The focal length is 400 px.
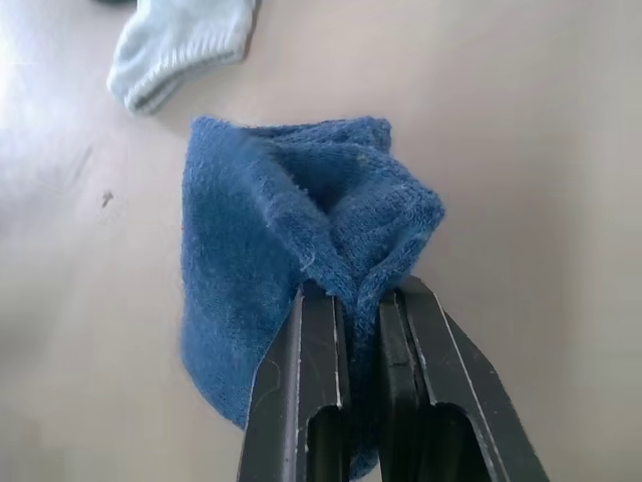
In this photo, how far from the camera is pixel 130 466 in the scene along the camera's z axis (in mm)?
162

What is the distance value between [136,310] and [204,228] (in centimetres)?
9.3

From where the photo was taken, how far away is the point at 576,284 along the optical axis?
12.0cm

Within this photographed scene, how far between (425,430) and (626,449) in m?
0.083

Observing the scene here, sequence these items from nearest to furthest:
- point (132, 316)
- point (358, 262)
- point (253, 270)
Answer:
1. point (358, 262)
2. point (253, 270)
3. point (132, 316)

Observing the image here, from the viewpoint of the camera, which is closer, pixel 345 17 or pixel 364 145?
pixel 364 145

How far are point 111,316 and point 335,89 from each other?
5.93 inches

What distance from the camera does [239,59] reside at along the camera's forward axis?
200 mm

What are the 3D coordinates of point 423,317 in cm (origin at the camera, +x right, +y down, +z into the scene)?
(1.9, 1.4, 7.0)

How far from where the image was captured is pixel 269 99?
191 mm

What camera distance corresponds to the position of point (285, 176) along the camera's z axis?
0.325 feet

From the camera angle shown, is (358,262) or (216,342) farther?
(216,342)

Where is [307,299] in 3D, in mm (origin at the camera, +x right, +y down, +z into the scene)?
(-2, 11, 75)

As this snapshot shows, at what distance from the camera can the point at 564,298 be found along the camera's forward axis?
12.0 centimetres

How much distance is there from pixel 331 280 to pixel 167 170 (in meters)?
0.160

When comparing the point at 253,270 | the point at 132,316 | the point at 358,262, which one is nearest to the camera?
the point at 358,262

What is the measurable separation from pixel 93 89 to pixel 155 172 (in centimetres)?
9.8

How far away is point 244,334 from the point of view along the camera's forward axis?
0.355 feet

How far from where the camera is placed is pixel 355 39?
0.180m

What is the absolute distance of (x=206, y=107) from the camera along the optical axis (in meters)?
0.209

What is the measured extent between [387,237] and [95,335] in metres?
0.170

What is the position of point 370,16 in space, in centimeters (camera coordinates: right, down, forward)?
(2.5, -10.3, 18.0)

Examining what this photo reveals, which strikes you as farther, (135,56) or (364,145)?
(135,56)
